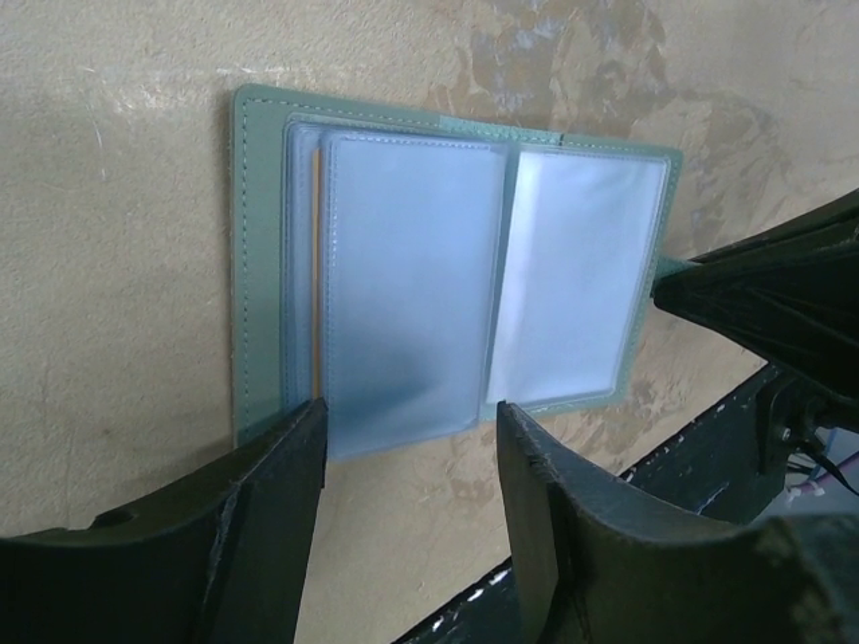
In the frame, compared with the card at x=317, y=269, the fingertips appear lower.
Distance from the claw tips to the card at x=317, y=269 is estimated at 5 cm.
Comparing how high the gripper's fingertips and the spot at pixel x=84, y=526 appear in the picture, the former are higher.
